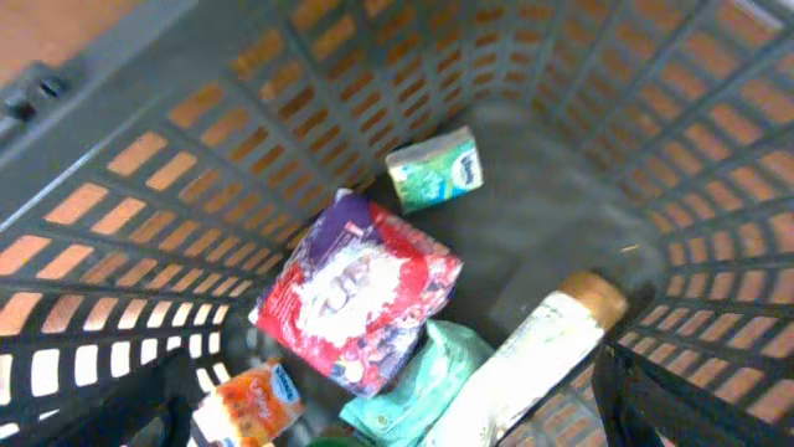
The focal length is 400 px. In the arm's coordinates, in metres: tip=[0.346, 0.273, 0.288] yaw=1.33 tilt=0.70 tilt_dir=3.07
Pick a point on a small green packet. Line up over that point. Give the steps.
Small green packet: pixel (434, 168)
Where the gripper would land: (436, 334)
Offset right in the image ~ 0.000 m
Offset up in the image ~ 0.135 m
Image right, in the arm's axes = (cos(yaw), sin(yaw)) = (cos(1.33), sin(1.33)) = (0.238, 0.971)
Image up, in the arm's axes = (-sin(yaw), cos(yaw)) = (-0.971, 0.238)
Move = offset right * image right + offset up * image up = 0.000 * (0.238, 0.971) + 0.135 * (-0.971, 0.238) = (-0.131, 0.032) m
Target = tip + move = (0.346, 0.273) + (-0.131, 0.032) = (0.215, 0.305) m
Distance to move = sqrt((-0.131)**2 + 0.032**2) = 0.135 m
Lined up to begin with (within 0.02 m)? 0.135 >= 0.02, so no
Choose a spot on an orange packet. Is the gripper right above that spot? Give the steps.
Orange packet: pixel (252, 407)
Where the gripper would land: (436, 334)
Offset right in the image ~ -0.138 m
Offset up in the image ~ -0.054 m
Image right, in the arm's axes = (cos(yaw), sin(yaw)) = (cos(1.33), sin(1.33)) = (0.238, 0.971)
Image up, in the arm's axes = (-sin(yaw), cos(yaw)) = (-0.971, 0.238)
Move = offset right * image right + offset up * image up = -0.138 * (0.238, 0.971) + (-0.054) * (-0.971, 0.238) = (0.020, -0.147) m
Target = tip + move = (0.346, 0.273) + (0.020, -0.147) = (0.366, 0.126) m
Distance to move = sqrt(0.020**2 + (-0.147)**2) = 0.148 m
Lined up (within 0.02 m)? 0.148 >= 0.02, so no
